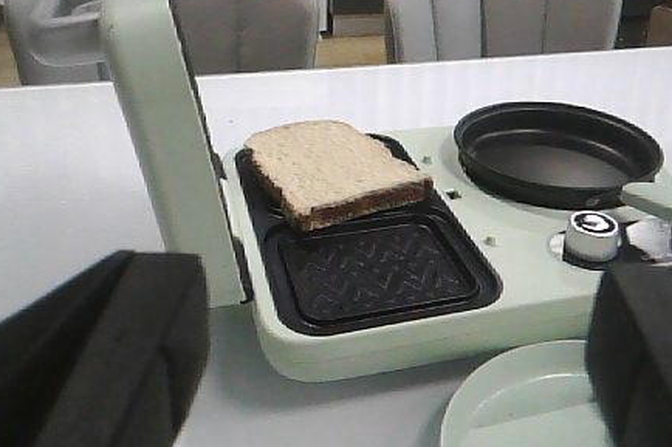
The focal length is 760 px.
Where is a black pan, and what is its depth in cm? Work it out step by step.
Location: (547, 153)
Endpoints: (459, 155), (661, 155)
Apparent span = 661 - 459 = 202 px
Physical span ≈ 16.6 cm
Distance = focal length · physical span / apparent span = 760 · 16.6 / 202 = 62.5 cm
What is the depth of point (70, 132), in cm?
76.7
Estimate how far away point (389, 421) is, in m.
0.435
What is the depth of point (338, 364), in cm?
41.8
